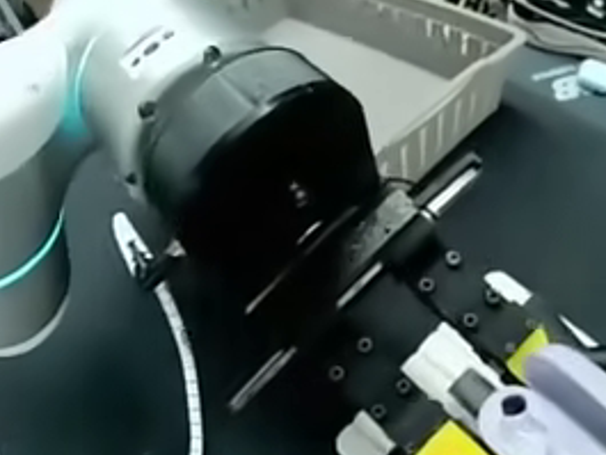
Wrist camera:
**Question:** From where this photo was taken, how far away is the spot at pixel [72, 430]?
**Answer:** 35.5 centimetres

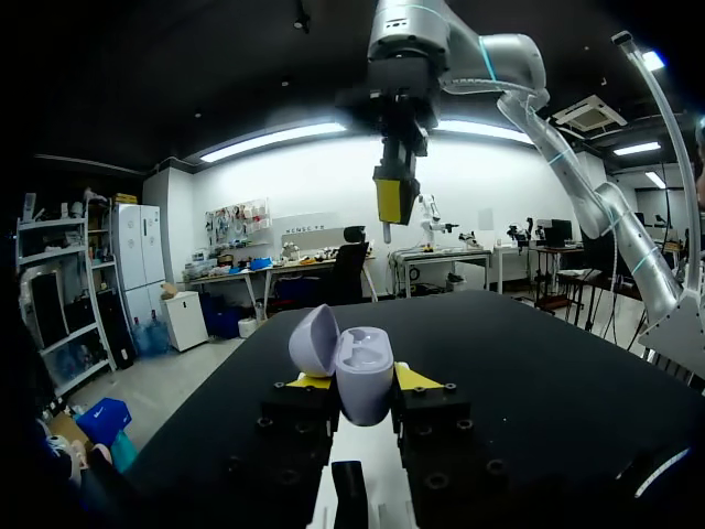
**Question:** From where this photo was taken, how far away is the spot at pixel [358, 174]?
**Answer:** 297.7 centimetres

